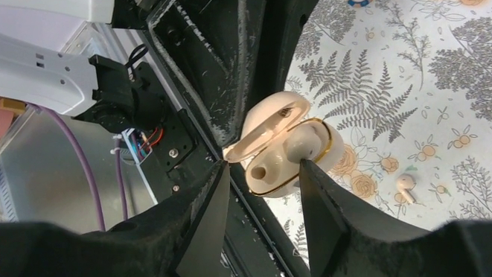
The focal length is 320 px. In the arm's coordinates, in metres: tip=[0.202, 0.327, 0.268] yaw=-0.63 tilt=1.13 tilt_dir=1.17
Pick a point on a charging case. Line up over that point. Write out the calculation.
Charging case: at (272, 124)
Where the gripper would land: (279, 168)
Offset right in the image ≈ 0.000 m
Offset up in the image ≈ 0.021 m
Image right, in the arm's axes = (cos(yaw), sin(yaw)) = (cos(-0.63), sin(-0.63)) = (0.808, -0.589)
Image up, in the arm's axes = (-sin(yaw), cos(yaw)) = (0.589, 0.808)
Move = offset right × image right + offset up × image up = 0.000 × (0.808, -0.589) + 0.021 × (0.589, 0.808) = (0.012, 0.017) m
New position = tip + move = (0.202, 0.327) + (0.012, 0.017) = (0.214, 0.344) m
Distance to move = √(0.012² + 0.017²) = 0.021 m
Already lined up (within 0.02 m)? 0.021 ≥ 0.02, so no
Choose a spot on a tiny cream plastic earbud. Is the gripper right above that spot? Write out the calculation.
Tiny cream plastic earbud: at (406, 182)
Where the gripper would land: (279, 168)
Offset right in the image ≈ 0.044 m
Offset up in the image ≈ -0.003 m
Image right, in the arm's axes = (cos(yaw), sin(yaw)) = (cos(-0.63), sin(-0.63)) = (0.808, -0.589)
Image up, in the arm's axes = (-sin(yaw), cos(yaw)) = (0.589, 0.808)
Move = offset right × image right + offset up × image up = 0.044 × (0.808, -0.589) + (-0.003) × (0.589, 0.808) = (0.034, -0.028) m
New position = tip + move = (0.202, 0.327) + (0.034, -0.028) = (0.236, 0.299) m
Distance to move = √(0.034² + (-0.028)²) = 0.044 m
Lined up (within 0.02 m)? 0.044 ≥ 0.02, so no
